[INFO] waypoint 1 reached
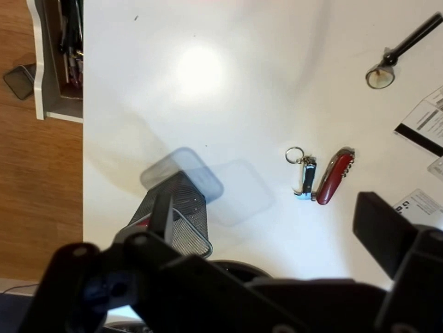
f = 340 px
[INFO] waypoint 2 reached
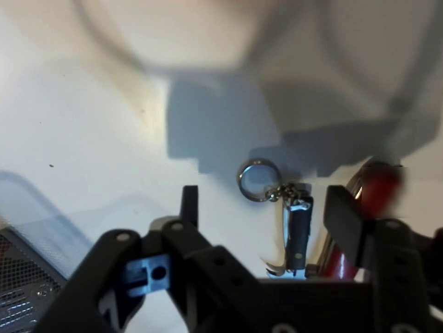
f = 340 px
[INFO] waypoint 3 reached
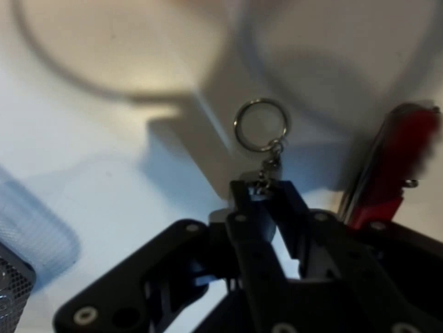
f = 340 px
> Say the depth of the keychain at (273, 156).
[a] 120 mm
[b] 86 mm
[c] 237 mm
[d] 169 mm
[d]
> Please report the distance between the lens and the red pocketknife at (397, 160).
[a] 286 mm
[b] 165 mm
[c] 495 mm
[b]
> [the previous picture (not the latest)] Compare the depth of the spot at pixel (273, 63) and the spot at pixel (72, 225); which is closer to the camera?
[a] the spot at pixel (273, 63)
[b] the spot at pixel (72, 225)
[a]
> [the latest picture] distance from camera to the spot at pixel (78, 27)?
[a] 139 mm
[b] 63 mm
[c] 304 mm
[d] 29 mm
[a]
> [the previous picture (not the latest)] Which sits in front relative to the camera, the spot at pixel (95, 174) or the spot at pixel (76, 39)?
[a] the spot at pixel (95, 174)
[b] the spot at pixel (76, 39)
[b]
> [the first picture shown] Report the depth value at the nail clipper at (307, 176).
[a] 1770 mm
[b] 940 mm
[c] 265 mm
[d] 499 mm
[d]
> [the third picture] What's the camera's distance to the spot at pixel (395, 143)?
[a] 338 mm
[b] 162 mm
[b]
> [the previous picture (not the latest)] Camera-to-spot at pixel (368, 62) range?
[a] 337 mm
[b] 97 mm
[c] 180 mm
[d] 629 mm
[c]
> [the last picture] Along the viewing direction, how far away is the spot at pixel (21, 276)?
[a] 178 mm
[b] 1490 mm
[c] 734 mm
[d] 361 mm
[a]
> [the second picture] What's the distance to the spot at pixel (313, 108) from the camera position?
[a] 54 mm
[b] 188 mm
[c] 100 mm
[b]
